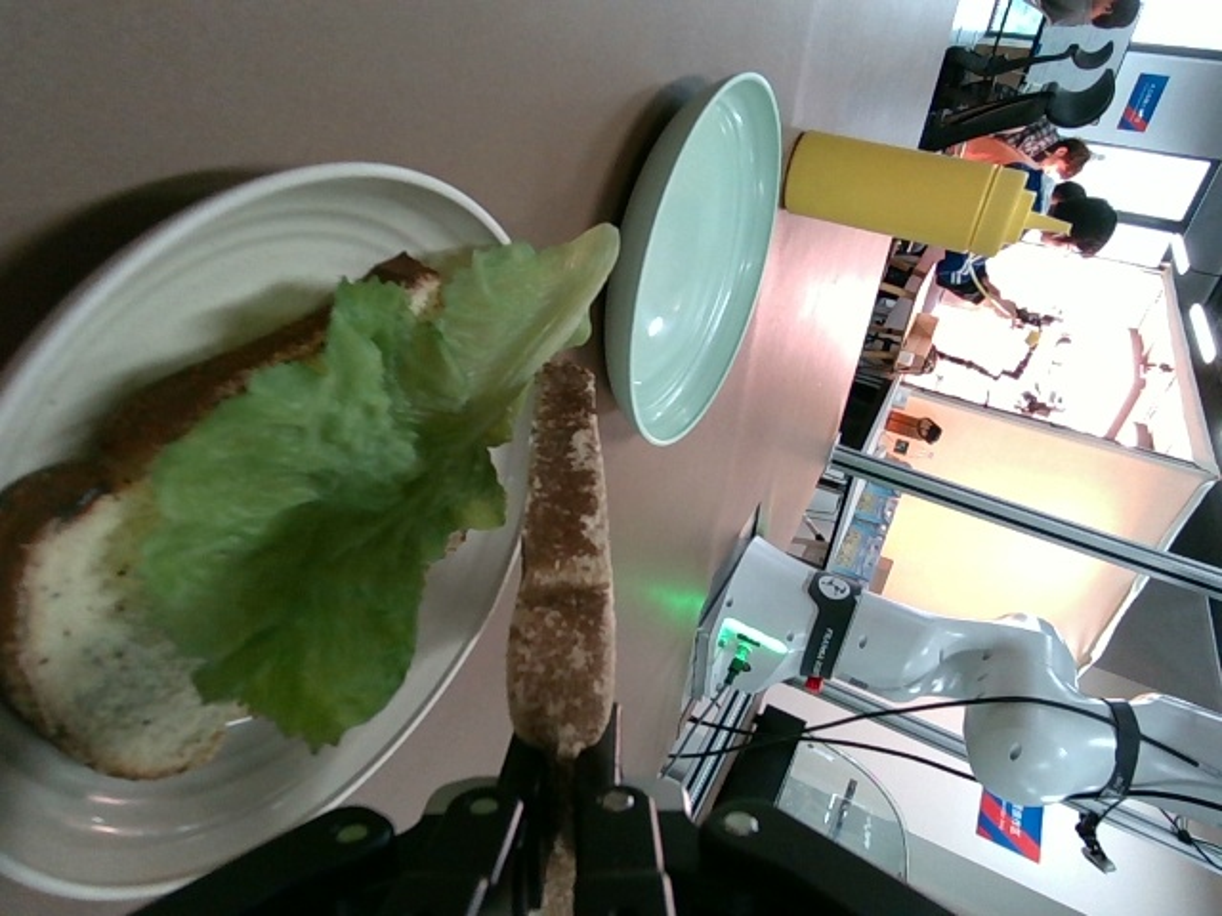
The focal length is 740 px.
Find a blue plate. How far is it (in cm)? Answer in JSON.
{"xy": [701, 208], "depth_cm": 41.8}
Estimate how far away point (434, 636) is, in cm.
28.1
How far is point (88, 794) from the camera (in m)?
0.17
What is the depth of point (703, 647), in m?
0.85
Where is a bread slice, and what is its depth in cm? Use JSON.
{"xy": [96, 678], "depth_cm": 15.9}
